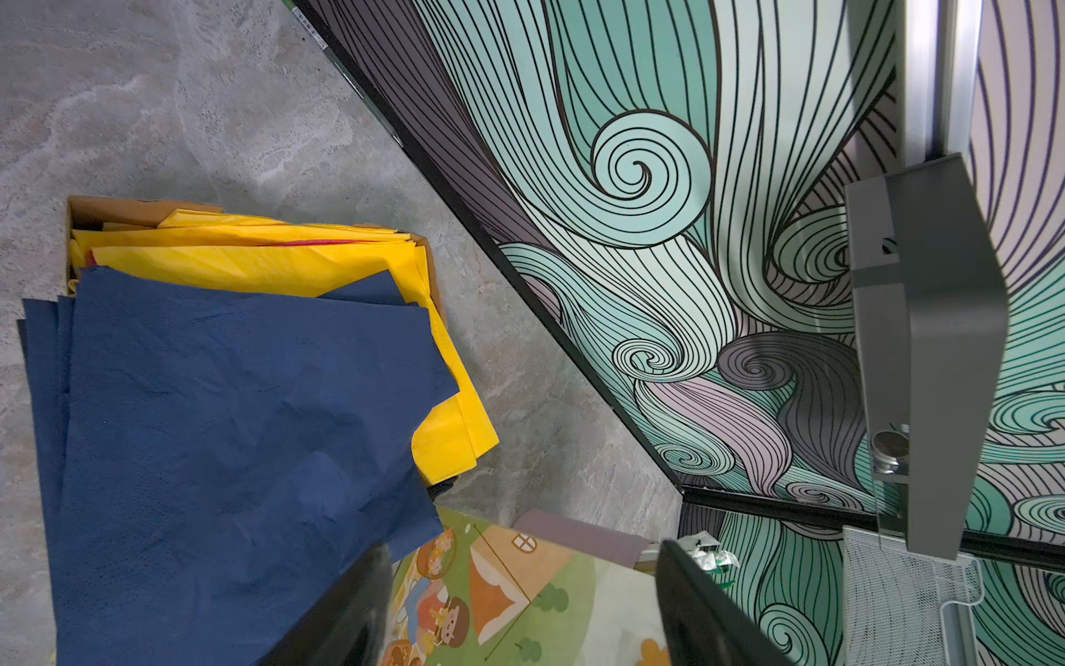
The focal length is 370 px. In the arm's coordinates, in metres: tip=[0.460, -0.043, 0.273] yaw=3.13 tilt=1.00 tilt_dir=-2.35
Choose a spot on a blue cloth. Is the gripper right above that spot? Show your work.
Blue cloth: pixel (249, 405)
Where the gripper would land: (280, 478)
Gap right in the image ≈ -0.017 m
Gap up in the image ≈ 0.040 m
Image right, in the arm's axes = (cos(yaw), sin(yaw)) = (cos(3.13), sin(3.13)) = (-1.000, 0.012)
Image up, in the arm's axes = (-sin(yaw), cos(yaw)) = (-0.012, -1.000)
Move = gap right * image right + gap up * image up = -0.017 * (-1.000, 0.012) + 0.040 * (-0.012, -1.000) = (0.017, -0.040) m
New position = tip + move = (0.460, -0.043) + (0.017, -0.040) = (0.477, -0.083) m
Distance to move = sqrt(0.017^2 + (-0.040)^2) = 0.043 m
Lined up (within 0.02 m)? 0.043 >= 0.02, so no
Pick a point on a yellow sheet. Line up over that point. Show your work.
Yellow sheet: pixel (312, 269)
Where the gripper would land: (280, 478)
Gap right in the image ≈ 0.016 m
Gap up in the image ≈ 0.136 m
Image right, in the arm's axes = (cos(yaw), sin(yaw)) = (cos(3.13), sin(3.13)) = (-1.000, 0.012)
Image up, in the arm's axes = (-sin(yaw), cos(yaw)) = (-0.012, -1.000)
Move = gap right * image right + gap up * image up = 0.016 * (-1.000, 0.012) + 0.136 * (-0.012, -1.000) = (-0.018, -0.136) m
New position = tip + move = (0.460, -0.043) + (-0.018, -0.136) = (0.442, -0.179) m
Distance to move = sqrt((-0.018)^2 + (-0.136)^2) = 0.137 m
Lined up already (within 0.02 m)? 0.137 >= 0.02, so no
